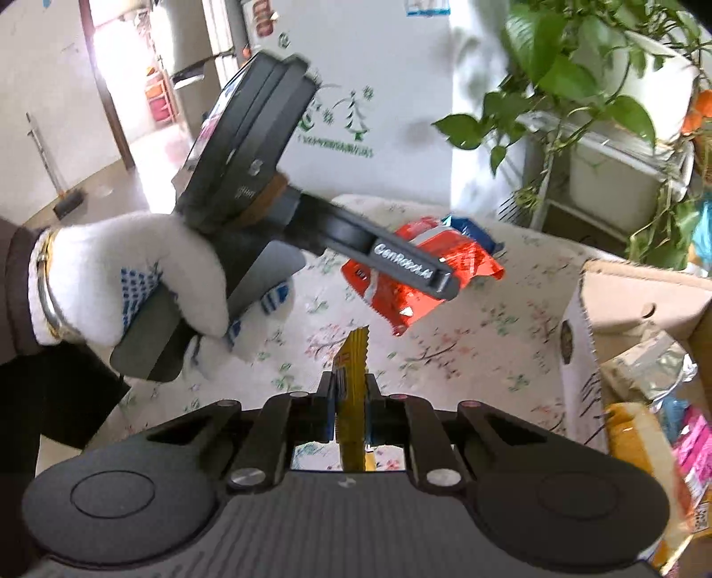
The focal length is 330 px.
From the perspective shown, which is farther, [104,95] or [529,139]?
[104,95]

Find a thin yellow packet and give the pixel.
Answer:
[353, 391]

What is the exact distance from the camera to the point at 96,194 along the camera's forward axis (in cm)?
190.6

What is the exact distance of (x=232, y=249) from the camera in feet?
0.519

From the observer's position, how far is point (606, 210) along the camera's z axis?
471 mm

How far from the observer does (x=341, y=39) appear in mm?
387

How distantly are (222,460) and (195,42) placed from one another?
0.939m

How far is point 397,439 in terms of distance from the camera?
0.292 feet

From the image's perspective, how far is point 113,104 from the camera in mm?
1777

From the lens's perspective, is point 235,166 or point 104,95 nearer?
point 235,166

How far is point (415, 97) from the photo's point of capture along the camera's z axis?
371 mm

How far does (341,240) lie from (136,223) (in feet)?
0.320

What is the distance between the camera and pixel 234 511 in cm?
4.6

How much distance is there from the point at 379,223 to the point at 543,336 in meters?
0.262

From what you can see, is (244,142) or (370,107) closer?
(244,142)

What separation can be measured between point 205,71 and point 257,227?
801 mm

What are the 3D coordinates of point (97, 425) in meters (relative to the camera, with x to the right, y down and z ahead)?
(-0.257, 0.127, 0.253)

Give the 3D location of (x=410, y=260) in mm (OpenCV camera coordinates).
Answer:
(29, -19, 143)
